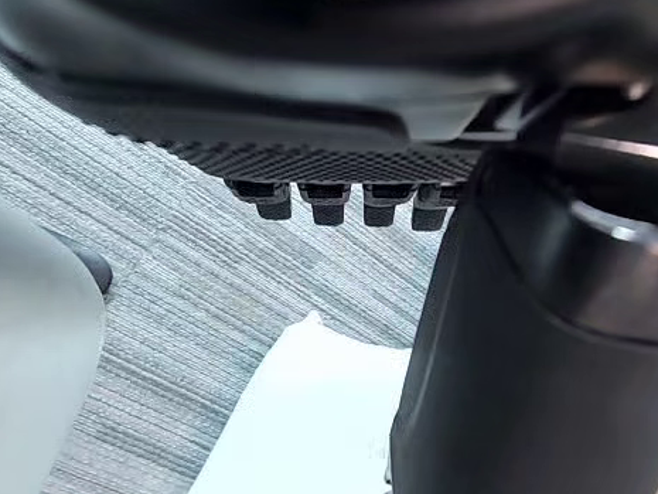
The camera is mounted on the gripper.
Looking at this photo, what's the depth of the white cushion seen at <276, 483>?
Answer:
about 34.2 cm
Out of the spot at pixel <304, 312> and the spot at pixel <553, 464>, which one is the farther away?
Answer:
the spot at pixel <304, 312>
what's the real distance the white cushion seen at <276, 483> to the spot at pixel <244, 472>
Answer:
about 6.8 cm
Depth difference? the spot at pixel <244, 472> vs. the spot at pixel <418, 378>.
Answer:
about 33.0 cm
